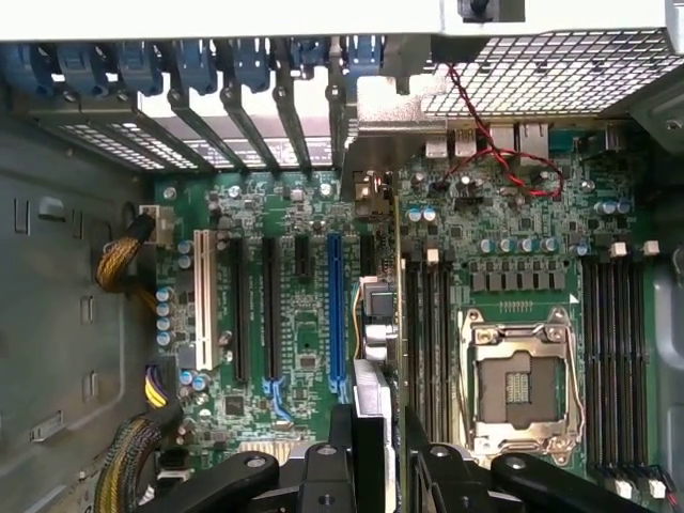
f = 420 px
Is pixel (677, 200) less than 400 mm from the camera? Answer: yes
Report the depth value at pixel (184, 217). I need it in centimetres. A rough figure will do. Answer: about 27 cm
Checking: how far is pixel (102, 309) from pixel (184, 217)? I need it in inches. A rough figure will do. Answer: about 3 in
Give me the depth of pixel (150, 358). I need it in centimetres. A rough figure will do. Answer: about 27 cm
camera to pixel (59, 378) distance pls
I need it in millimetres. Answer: about 188 mm
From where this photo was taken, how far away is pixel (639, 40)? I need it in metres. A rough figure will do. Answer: about 0.13 m
